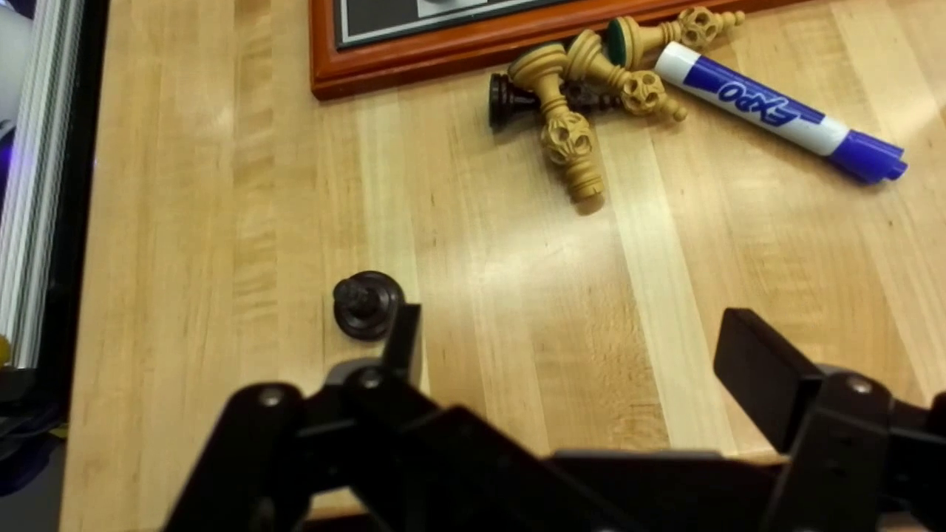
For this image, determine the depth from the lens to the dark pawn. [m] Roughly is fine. 0.26
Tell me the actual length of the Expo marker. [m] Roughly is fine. 0.12
